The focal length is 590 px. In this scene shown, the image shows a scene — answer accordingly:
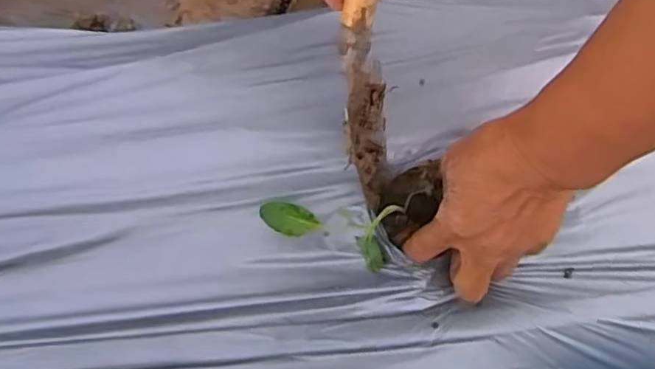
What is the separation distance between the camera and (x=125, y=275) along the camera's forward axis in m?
0.418

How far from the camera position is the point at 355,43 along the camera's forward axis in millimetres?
341

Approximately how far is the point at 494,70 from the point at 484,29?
0.046m

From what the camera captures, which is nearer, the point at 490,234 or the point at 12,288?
the point at 490,234

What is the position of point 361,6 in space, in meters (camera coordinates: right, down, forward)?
(0.020, -0.101, 0.325)

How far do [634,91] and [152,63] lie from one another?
1.189 feet

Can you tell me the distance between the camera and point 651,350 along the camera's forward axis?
0.382 metres

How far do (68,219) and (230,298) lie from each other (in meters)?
0.123

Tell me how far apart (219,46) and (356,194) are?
0.170m

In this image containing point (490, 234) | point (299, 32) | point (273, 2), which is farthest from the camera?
point (273, 2)

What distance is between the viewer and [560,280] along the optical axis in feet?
1.334

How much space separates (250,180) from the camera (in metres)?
0.430

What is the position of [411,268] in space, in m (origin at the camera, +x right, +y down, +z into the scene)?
(0.060, 0.057, 0.410)

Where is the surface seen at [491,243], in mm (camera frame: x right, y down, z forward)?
(102, 36, 358)

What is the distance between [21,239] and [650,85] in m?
0.396

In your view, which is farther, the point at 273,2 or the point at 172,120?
the point at 273,2

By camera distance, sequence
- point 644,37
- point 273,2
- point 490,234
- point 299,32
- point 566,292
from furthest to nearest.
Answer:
point 273,2 → point 299,32 → point 566,292 → point 490,234 → point 644,37

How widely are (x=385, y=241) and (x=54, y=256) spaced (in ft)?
0.731

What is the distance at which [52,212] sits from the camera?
427 mm

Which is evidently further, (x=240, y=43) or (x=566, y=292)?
(x=240, y=43)

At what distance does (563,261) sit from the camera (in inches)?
16.22

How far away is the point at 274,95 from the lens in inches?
17.53

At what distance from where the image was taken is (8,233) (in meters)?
0.423
